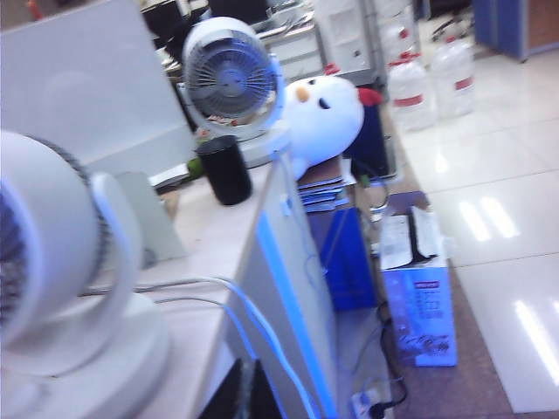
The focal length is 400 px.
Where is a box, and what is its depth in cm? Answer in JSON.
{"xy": [416, 285], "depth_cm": 107.8}
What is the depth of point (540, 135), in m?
2.338
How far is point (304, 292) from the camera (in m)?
1.084
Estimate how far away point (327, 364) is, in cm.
121.0
